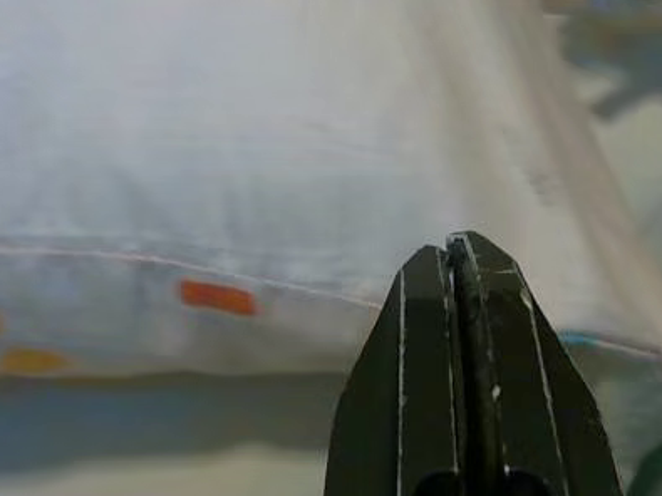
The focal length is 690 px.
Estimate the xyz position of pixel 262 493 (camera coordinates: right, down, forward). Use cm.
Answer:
(-1.9, 7.1, 20.8)

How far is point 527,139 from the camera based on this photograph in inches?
6.57

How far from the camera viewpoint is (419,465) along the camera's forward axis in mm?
68

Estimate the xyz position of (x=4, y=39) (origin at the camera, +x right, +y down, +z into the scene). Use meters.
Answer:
(-0.069, -0.044, 0.149)

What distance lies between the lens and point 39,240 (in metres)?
0.143

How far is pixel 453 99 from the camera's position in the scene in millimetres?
161

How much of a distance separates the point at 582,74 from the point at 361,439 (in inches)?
10.36

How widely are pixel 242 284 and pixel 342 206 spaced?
0.026 metres

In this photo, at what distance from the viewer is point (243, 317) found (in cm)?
15.0

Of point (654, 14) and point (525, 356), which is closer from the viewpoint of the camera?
point (525, 356)

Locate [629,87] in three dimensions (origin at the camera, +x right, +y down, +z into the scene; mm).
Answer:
(130, -69, 283)

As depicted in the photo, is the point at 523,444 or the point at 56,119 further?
the point at 56,119

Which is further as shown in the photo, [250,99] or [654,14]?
[654,14]

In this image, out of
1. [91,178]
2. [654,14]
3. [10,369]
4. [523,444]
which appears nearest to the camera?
[523,444]

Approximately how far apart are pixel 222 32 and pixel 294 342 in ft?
0.231

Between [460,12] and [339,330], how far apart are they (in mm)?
93

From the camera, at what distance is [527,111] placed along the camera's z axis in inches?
6.82

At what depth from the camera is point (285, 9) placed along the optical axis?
158mm

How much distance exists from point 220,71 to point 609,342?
101 mm

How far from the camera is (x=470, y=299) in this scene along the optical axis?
3.33 inches

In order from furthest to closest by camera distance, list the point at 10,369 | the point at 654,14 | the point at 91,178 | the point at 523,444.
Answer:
the point at 654,14 > the point at 10,369 > the point at 91,178 > the point at 523,444

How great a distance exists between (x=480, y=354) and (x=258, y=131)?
0.082m

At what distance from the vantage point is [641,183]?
0.257m
